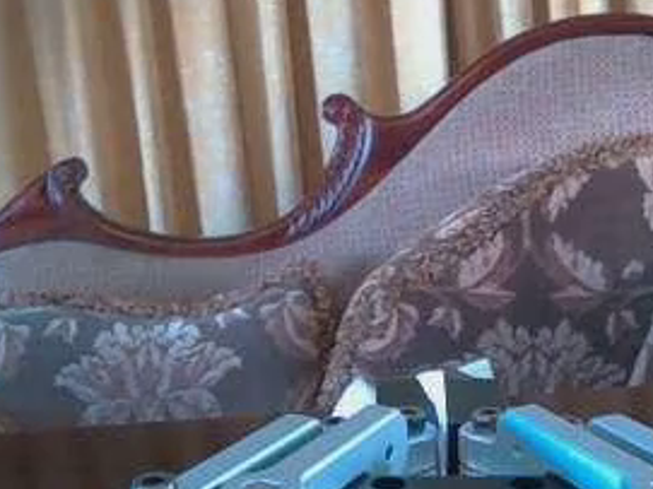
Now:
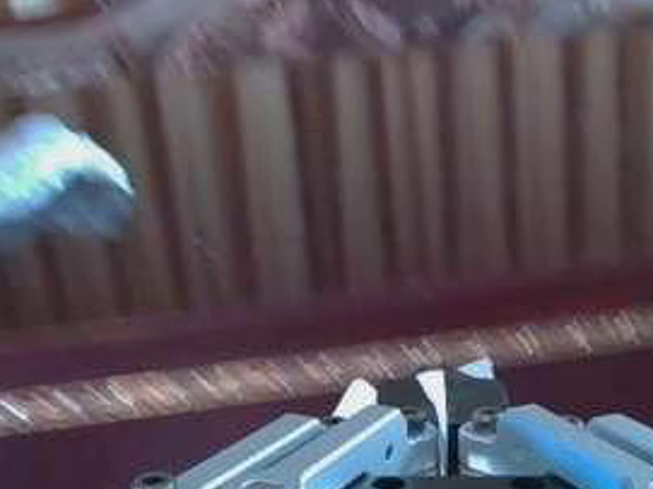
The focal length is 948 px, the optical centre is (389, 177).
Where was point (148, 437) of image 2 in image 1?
out of view
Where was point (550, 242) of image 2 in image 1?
out of view
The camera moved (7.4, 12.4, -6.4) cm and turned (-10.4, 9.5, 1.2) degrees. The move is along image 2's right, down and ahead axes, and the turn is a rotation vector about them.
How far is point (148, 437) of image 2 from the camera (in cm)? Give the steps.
In image 1: out of view, so can't triangulate
Estimated depth ≈ 39.3 cm
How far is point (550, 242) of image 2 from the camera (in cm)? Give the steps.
In image 1: out of view, so can't triangulate
Estimated depth ≈ 42.6 cm
